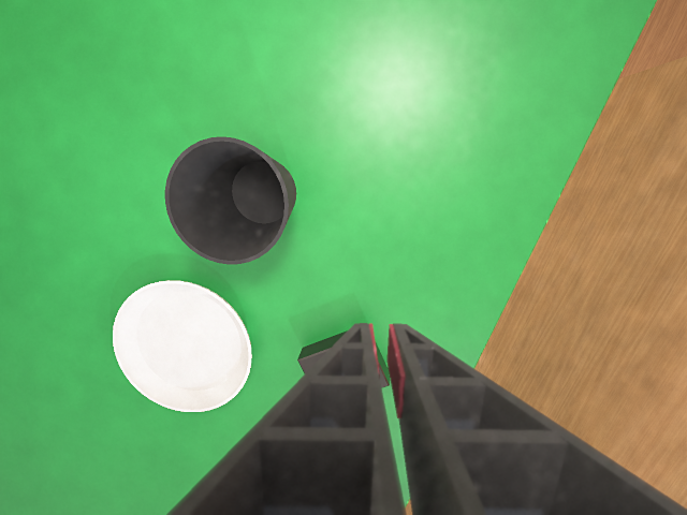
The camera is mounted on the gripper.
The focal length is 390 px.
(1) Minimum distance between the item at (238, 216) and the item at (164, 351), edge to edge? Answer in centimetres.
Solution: 7.2 cm
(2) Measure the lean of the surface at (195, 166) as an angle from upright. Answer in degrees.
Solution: 9°
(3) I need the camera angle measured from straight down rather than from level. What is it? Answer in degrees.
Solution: 15°
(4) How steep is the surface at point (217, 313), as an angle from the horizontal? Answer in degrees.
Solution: 1°
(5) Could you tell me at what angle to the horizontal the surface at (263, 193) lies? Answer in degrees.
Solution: 0°
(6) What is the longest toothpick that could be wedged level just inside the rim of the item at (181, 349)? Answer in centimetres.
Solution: 14.1 cm
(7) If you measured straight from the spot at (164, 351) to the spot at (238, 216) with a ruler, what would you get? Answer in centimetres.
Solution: 17.6 cm
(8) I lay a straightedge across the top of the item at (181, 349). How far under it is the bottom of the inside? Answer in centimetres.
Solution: 1.5 cm
